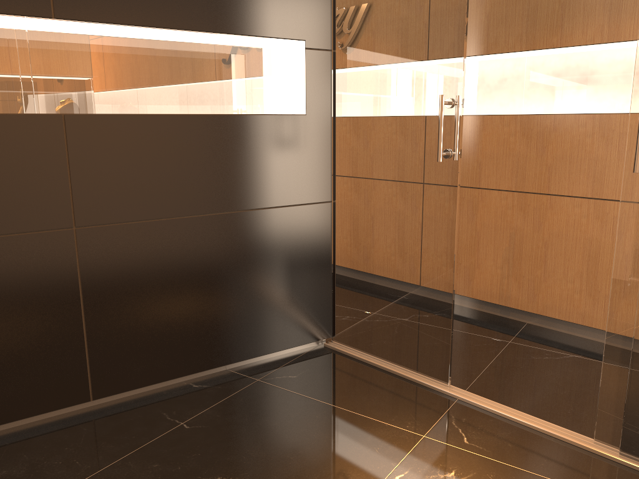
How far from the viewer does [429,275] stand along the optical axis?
2931 mm

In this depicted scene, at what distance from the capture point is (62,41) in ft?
7.94

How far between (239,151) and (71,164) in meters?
0.85

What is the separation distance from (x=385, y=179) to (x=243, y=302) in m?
1.06

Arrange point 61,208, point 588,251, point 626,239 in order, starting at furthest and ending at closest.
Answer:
point 588,251, point 61,208, point 626,239

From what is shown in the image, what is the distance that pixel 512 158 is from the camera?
3.77 m

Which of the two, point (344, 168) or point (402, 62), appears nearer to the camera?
point (402, 62)

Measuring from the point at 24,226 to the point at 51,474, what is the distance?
3.47 ft

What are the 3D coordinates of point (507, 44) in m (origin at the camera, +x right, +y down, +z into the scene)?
(1.25, -1.30, 3.68)

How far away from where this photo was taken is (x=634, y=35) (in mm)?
3144

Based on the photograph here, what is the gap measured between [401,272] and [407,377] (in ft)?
1.93

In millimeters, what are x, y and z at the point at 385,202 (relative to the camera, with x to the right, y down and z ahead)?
(365, -206, 3068)

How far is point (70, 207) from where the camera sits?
8.37 ft

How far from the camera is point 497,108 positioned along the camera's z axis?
3.80 meters

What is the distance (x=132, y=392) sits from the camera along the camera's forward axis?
2928 mm

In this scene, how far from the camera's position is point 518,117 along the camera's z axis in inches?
146

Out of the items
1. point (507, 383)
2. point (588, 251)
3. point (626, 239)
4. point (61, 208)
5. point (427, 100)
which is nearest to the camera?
point (626, 239)

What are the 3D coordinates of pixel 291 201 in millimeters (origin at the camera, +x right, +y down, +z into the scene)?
(-161, -219, 3212)

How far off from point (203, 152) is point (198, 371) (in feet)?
3.94

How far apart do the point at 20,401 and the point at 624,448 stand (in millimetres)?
2680

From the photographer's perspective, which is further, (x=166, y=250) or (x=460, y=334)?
(x=460, y=334)

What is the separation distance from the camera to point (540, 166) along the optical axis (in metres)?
3.64

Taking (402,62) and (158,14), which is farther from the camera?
(402,62)
